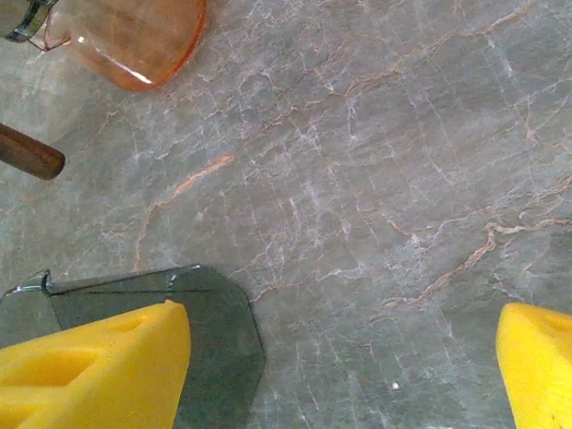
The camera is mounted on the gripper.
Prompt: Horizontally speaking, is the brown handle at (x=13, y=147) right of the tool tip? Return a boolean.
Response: false

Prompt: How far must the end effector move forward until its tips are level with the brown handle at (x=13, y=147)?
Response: roughly 17.8 centimeters

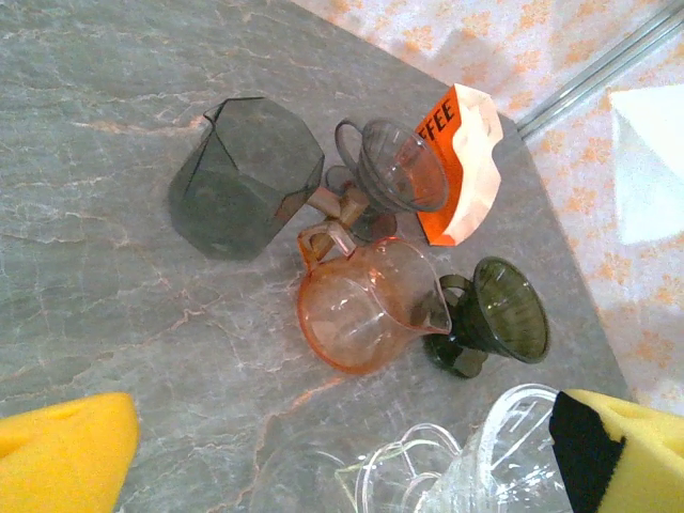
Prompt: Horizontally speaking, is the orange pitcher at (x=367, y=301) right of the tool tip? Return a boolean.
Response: true

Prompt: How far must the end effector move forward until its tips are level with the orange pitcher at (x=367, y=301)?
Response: roughly 27.5 centimeters

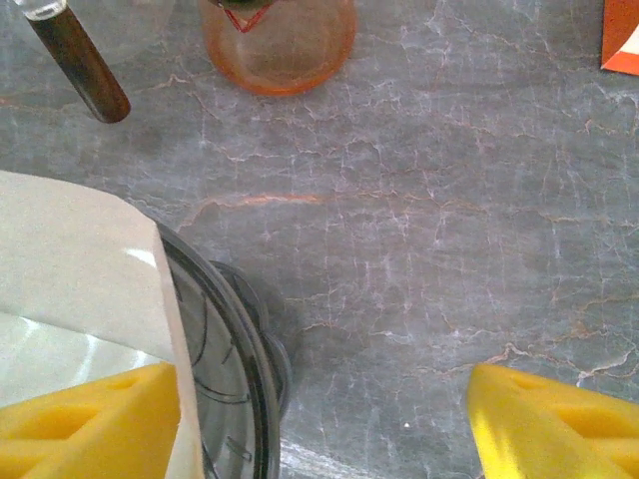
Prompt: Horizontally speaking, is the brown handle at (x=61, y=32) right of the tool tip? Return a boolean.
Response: false

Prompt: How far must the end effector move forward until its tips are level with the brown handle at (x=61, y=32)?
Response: roughly 14.7 centimeters

